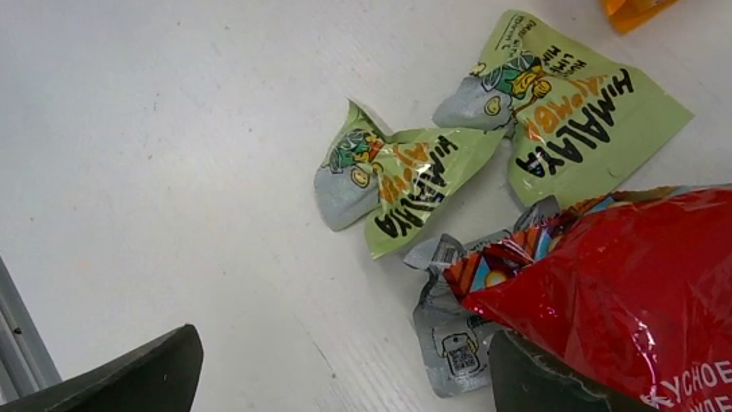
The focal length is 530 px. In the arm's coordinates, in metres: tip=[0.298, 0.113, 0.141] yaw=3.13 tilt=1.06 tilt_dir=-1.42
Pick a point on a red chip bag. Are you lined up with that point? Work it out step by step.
Red chip bag: at (660, 296)
Spot straight below the gripper: (423, 352)
Error right in the image ~ 0.089 m
Error up in the image ~ 0.014 m
Image right, in the arm's axes = (cos(yaw), sin(yaw)) = (cos(3.13), sin(3.13)) = (-1.000, 0.012)
Image up, in the arm's axes = (-sin(yaw), cos(yaw)) = (-0.012, -1.000)
Move = error right * image right + error up * image up = 0.089 * (-1.000, 0.012) + 0.014 * (-0.012, -1.000) = (-0.089, -0.013) m
Goal = tip + move = (0.298, 0.113) + (-0.089, -0.013) = (0.209, 0.100) m
Distance to move = sqrt((-0.089)**2 + (-0.013)**2) = 0.090 m
Lined up (within 0.02 m)? 0.090 >= 0.02, so no
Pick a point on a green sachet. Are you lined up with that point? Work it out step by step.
Green sachet: at (586, 117)
Spot straight below the gripper: (423, 352)
Error right in the image ~ 0.081 m
Error up in the image ~ 0.106 m
Image right, in the arm's axes = (cos(yaw), sin(yaw)) = (cos(3.13), sin(3.13)) = (-1.000, 0.012)
Image up, in the arm's axes = (-sin(yaw), cos(yaw)) = (-0.012, -1.000)
Move = error right * image right + error up * image up = 0.081 * (-1.000, 0.012) + 0.106 * (-0.012, -1.000) = (-0.082, -0.105) m
Goal = tip + move = (0.298, 0.113) + (-0.082, -0.105) = (0.216, 0.008) m
Distance to move = sqrt((-0.082)**2 + (-0.105)**2) = 0.133 m
Lined up (within 0.02 m)? 0.133 >= 0.02, so no
